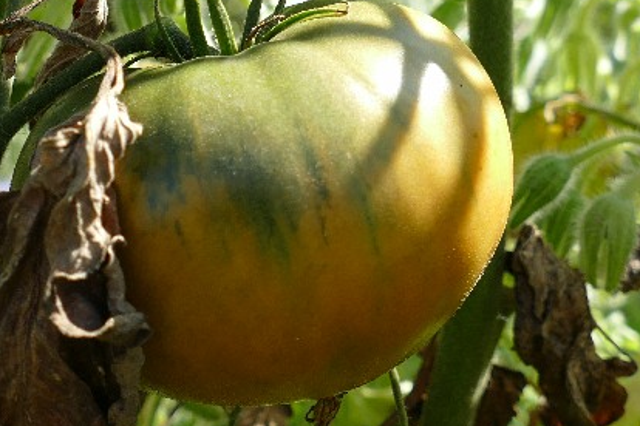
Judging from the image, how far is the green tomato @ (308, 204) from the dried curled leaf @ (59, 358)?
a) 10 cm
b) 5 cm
b) 5 cm
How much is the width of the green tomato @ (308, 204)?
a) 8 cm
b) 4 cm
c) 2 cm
a) 8 cm
